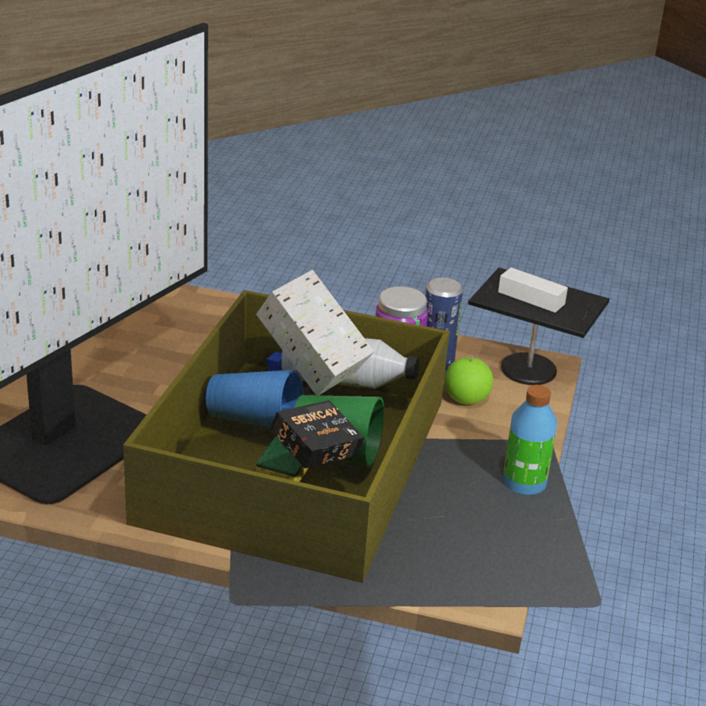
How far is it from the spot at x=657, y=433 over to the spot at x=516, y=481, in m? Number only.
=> 1.41
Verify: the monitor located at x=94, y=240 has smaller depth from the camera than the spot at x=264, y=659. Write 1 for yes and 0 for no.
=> 1
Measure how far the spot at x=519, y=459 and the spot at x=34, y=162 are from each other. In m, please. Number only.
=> 0.70
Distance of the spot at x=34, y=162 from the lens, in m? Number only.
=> 1.50
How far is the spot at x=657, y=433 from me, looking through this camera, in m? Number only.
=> 3.02
